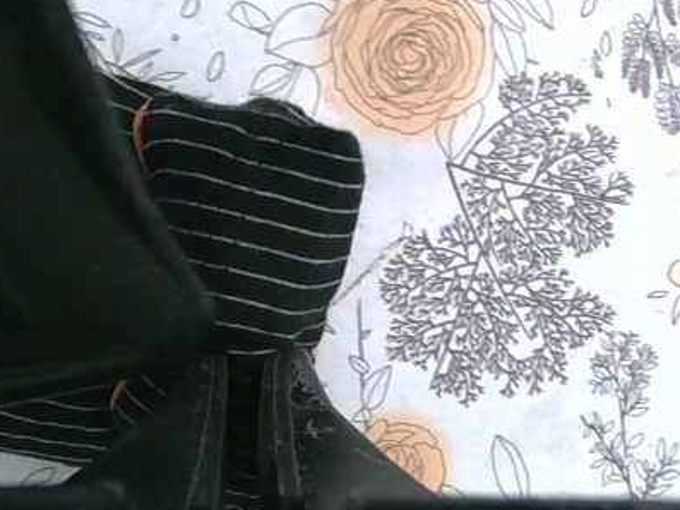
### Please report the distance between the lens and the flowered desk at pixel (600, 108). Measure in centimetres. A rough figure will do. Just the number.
19

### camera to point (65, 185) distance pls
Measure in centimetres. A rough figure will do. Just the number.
9

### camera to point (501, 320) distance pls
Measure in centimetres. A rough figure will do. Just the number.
19

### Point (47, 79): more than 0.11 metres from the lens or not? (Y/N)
N

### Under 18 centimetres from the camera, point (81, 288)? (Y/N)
Y

